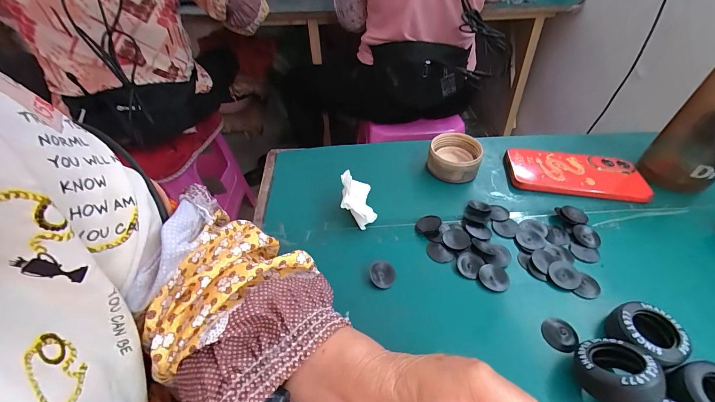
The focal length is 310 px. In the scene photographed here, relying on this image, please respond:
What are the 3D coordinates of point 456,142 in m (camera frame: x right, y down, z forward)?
(0.137, -0.080, 0.431)

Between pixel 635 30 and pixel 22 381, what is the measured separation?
69.93 inches

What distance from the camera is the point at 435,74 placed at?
786 millimetres

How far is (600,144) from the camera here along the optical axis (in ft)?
1.59

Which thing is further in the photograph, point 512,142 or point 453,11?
point 453,11

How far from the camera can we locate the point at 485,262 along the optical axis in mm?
316

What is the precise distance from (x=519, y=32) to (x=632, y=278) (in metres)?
1.20

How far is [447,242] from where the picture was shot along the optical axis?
337mm

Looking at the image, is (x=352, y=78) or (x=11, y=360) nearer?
(x=11, y=360)

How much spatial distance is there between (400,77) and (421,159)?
444 millimetres

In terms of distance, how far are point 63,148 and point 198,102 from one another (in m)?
0.77

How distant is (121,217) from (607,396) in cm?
34.2

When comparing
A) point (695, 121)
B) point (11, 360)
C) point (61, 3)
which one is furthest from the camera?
point (61, 3)

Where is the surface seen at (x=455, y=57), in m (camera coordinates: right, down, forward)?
(0.239, -0.348, 0.760)

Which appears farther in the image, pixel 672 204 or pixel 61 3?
pixel 61 3

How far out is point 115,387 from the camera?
18.5 centimetres

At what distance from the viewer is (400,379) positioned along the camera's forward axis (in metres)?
0.18

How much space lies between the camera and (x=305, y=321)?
8.31 inches

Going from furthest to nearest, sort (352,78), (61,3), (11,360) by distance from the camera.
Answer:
1. (352,78)
2. (61,3)
3. (11,360)

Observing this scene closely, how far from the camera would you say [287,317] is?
208mm

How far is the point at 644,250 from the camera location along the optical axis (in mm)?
338

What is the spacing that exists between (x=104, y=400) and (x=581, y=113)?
1.97 metres

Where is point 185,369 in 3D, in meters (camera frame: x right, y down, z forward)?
(-0.106, 0.104, 0.193)
